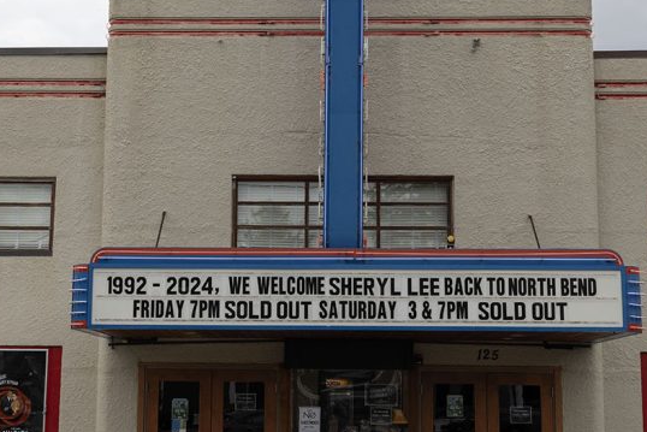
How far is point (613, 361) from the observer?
16.2m

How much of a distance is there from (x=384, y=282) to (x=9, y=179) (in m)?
6.26

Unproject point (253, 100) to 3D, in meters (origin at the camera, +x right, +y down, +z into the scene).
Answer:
(-1.02, -1.67, 16.09)

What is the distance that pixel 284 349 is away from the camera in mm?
15501

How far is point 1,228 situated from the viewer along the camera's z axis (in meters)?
16.5

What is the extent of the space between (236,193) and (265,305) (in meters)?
2.79

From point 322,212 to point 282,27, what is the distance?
122 inches

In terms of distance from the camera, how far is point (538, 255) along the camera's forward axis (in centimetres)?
1369

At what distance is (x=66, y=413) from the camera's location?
52.6 ft

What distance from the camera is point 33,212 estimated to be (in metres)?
16.5

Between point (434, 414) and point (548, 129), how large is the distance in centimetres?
434

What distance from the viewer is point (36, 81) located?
1663 centimetres

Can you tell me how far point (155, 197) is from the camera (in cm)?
1594

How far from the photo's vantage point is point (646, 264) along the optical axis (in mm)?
16274

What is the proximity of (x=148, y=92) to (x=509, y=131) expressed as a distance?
17.1 feet

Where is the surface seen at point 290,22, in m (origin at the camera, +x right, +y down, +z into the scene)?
(-0.48, -2.82, 16.21)

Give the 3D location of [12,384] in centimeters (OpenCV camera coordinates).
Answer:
(-451, 244, 1619)

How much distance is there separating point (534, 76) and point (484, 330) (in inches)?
168
